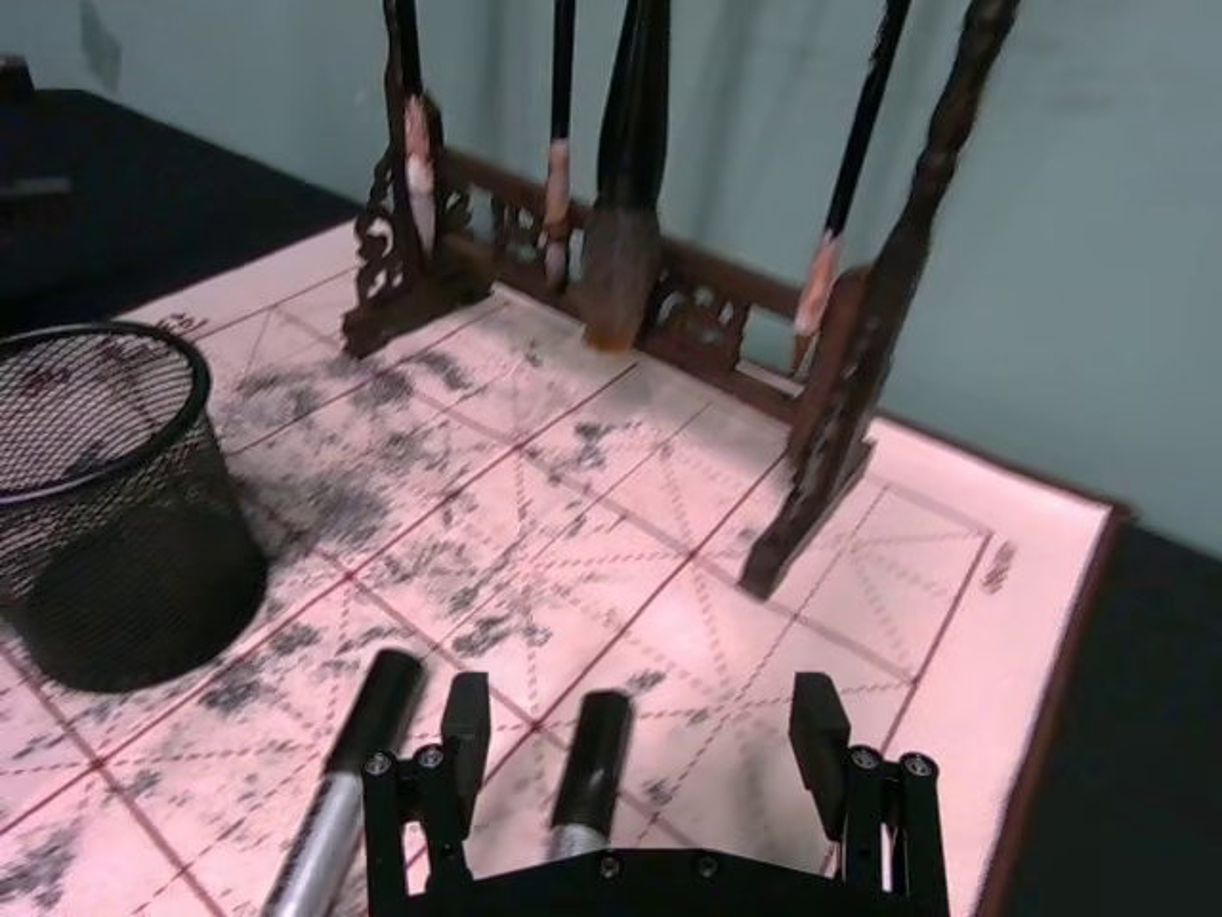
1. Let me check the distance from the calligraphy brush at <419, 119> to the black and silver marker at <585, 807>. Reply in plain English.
About 300 millimeters.
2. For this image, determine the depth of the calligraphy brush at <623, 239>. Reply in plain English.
Approximately 290 millimeters.
